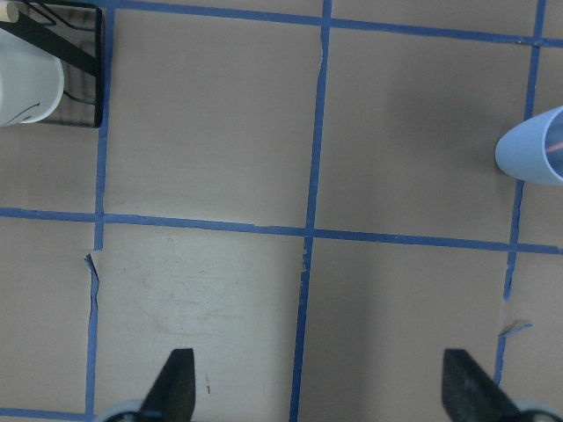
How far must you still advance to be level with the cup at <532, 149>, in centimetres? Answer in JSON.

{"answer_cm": 24.2}

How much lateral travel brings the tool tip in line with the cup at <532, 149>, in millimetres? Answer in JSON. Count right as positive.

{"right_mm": 223}

